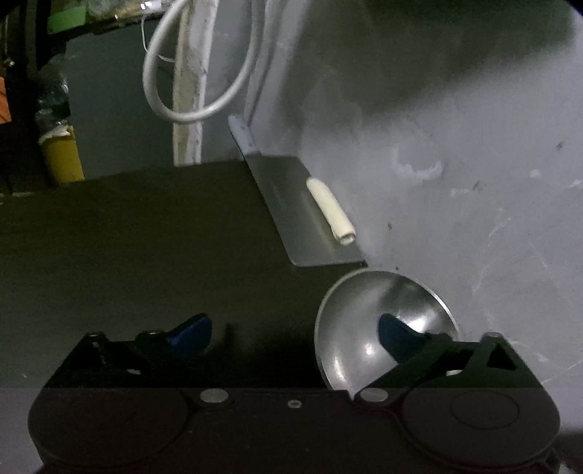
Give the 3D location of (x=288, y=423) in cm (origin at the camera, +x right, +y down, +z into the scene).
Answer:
(-0.1, 3.6, 4.8)

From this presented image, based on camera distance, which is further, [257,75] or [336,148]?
[257,75]

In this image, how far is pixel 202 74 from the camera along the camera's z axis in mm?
420

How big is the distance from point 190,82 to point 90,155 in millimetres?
628

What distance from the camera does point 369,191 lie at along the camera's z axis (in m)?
0.255

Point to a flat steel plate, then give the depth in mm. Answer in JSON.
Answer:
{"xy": [292, 212], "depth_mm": 289}

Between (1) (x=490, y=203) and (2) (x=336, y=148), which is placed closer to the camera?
(1) (x=490, y=203)

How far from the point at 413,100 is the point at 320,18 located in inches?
7.43

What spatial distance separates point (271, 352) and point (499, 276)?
6.91 inches

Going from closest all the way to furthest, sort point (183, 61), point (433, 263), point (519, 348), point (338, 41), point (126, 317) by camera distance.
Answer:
point (519, 348), point (126, 317), point (433, 263), point (338, 41), point (183, 61)

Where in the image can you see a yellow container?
(62,153)

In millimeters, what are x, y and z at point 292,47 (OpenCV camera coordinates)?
(-3, -294, 313)

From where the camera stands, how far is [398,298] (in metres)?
0.196

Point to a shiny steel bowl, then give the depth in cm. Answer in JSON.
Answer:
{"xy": [368, 325], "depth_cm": 18.8}

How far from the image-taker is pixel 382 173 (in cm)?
23.5

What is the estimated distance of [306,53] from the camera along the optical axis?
289 mm

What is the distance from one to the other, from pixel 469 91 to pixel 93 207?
1.166 ft

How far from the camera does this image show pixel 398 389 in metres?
0.059

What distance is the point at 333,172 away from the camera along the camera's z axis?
0.300m

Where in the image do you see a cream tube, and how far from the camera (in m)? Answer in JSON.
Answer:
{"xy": [330, 210], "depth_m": 0.286}

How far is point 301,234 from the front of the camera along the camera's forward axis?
273 mm
